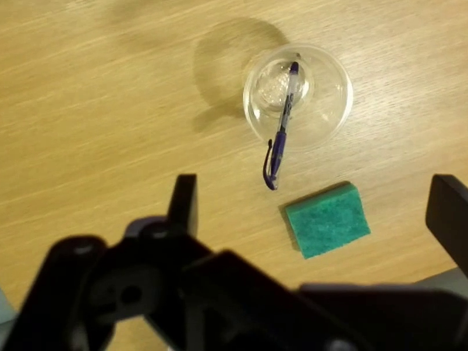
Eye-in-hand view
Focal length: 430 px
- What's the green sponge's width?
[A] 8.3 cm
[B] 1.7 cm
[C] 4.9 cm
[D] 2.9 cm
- A
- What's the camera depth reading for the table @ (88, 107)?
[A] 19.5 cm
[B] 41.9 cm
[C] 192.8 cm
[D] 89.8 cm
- B
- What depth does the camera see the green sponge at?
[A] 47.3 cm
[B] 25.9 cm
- A
